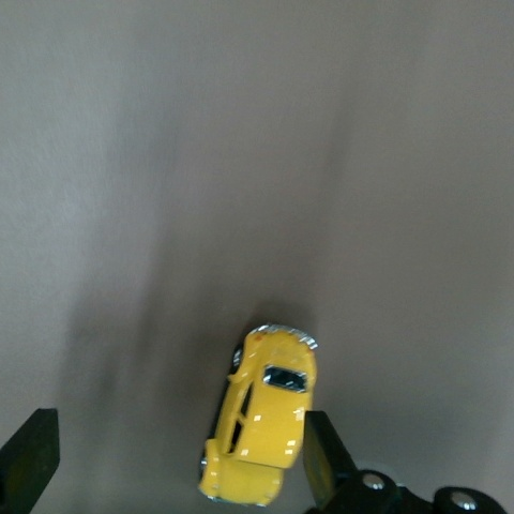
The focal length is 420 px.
What move in the plane perpendicular to the gripper's axis makes the tool tip face the yellow beetle car head-on, in cm? Digits only. Use signs: + is left and down.
Answer:
-2.2, 5.9
